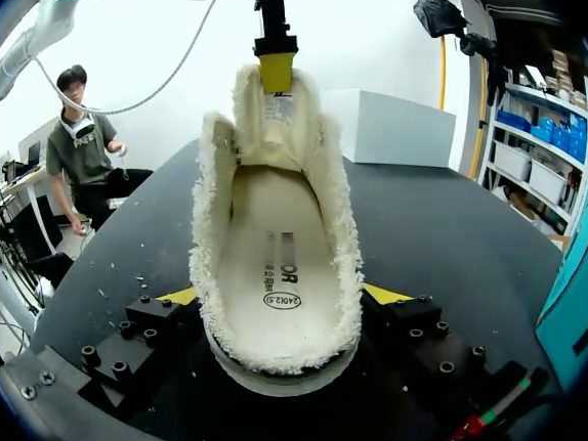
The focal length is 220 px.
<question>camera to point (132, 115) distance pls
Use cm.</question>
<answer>Point (132, 115) sits about 114.6cm away.</answer>
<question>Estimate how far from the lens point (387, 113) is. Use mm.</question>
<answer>The camera is 349mm from point (387, 113).</answer>
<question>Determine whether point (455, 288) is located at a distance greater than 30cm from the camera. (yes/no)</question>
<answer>no</answer>
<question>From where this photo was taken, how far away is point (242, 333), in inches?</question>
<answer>2.9in from the camera.</answer>
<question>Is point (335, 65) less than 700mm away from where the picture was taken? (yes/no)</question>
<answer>no</answer>
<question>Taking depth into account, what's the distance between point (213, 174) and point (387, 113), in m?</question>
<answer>Around 0.376m, point to point.</answer>
